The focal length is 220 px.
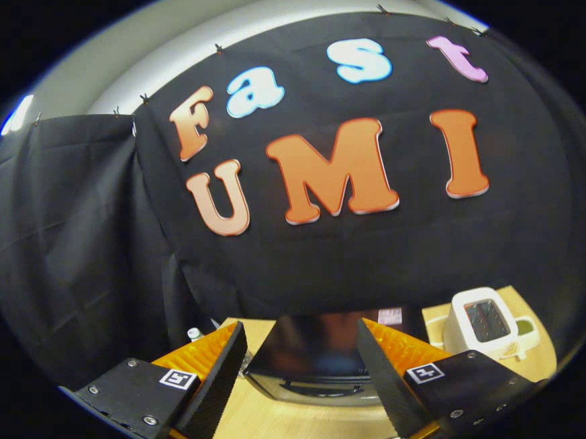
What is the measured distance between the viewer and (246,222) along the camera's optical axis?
31.15 inches

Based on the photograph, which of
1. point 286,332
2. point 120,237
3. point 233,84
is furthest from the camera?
point 120,237

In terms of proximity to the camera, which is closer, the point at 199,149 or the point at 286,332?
the point at 286,332

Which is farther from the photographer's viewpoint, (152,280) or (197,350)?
(152,280)

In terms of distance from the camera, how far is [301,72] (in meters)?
0.553

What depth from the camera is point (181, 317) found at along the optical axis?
0.862 metres

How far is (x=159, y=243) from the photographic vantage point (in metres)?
0.957

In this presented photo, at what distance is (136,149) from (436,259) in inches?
59.89

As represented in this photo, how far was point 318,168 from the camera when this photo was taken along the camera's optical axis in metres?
0.629

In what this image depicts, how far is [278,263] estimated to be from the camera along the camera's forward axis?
792 millimetres

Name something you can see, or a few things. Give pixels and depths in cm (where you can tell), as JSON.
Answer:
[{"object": "white toaster", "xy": [481, 322]}, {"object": "wooden table", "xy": [290, 434]}, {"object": "toaster oven", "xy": [311, 360], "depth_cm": 30.0}]

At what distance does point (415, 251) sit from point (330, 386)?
511 mm

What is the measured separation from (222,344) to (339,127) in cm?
62.9

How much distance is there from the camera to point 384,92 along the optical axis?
0.490 meters

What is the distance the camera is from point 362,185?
23.52 inches

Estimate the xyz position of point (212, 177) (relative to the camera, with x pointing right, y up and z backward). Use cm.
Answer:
(-30.8, 18.9, -79.2)

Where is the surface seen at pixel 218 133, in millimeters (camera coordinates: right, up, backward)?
(-275, 372, -727)

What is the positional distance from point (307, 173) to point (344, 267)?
0.365m
